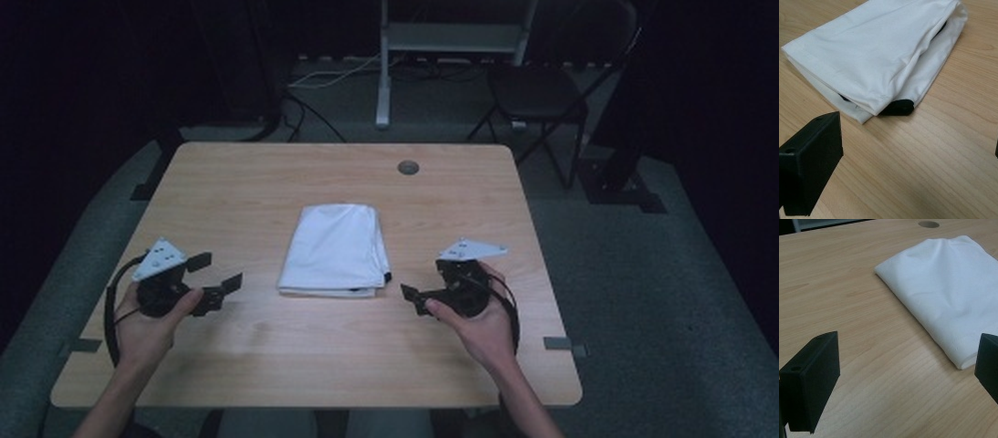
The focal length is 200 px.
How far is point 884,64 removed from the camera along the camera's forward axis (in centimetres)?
20.3

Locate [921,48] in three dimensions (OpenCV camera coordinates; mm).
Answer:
(36, -64, 208)

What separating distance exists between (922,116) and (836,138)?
0.347ft

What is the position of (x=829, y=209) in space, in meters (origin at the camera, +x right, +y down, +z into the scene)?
(-0.043, 0.073, 0.148)

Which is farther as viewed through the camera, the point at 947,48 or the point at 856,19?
the point at 856,19

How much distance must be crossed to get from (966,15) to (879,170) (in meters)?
0.21

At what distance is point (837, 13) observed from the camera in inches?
13.59

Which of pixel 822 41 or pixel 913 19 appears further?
pixel 822 41

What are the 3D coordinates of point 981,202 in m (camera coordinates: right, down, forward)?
(0.064, 0.064, 0.132)

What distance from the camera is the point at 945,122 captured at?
175mm

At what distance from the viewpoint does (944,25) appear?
22.6 cm

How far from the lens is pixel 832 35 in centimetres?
26.2

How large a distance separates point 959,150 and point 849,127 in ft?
0.33

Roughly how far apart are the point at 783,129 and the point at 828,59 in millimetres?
88

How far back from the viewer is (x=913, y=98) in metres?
0.19

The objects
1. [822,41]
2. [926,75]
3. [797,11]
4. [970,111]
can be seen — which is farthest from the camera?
[797,11]

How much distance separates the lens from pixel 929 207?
136 millimetres

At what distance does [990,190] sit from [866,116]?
4.67 inches

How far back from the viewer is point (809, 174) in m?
0.07

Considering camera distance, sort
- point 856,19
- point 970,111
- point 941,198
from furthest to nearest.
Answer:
point 856,19, point 970,111, point 941,198

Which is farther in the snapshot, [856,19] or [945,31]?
[856,19]

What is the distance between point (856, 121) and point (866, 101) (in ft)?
0.09

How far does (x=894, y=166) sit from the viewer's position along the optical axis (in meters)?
0.16
